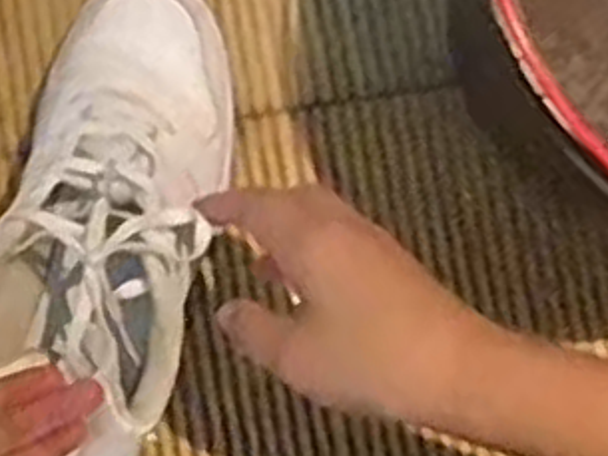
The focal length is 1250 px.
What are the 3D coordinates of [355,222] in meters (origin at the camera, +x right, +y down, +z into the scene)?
(0.020, -0.002, 0.503)

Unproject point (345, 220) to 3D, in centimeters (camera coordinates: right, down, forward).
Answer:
(1.6, -0.3, 50.3)

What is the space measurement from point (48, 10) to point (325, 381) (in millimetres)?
300

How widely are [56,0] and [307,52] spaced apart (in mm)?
137

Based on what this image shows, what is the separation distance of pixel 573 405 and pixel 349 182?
0.250 metres

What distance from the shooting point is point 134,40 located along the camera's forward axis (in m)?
0.598

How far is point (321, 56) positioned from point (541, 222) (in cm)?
14.4

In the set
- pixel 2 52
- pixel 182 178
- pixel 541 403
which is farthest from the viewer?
pixel 2 52

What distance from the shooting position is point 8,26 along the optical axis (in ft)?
2.145

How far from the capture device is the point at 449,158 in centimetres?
67.5

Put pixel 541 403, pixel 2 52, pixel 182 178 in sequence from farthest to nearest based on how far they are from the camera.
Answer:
1. pixel 2 52
2. pixel 182 178
3. pixel 541 403

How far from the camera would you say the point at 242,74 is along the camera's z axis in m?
0.665

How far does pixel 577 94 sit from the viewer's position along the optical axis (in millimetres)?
662

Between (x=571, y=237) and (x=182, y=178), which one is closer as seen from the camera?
(x=182, y=178)

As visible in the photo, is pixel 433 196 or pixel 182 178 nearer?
pixel 182 178

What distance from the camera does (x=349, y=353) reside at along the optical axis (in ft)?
1.512

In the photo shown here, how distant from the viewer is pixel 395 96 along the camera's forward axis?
2.214 feet

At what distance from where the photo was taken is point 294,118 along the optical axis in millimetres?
664

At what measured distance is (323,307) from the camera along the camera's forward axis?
0.470 meters

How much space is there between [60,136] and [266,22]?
146 millimetres

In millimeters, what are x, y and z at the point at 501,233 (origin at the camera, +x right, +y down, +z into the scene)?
(103, 3, 672)

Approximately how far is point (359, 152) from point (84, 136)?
0.167 metres

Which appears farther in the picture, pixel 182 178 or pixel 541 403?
pixel 182 178
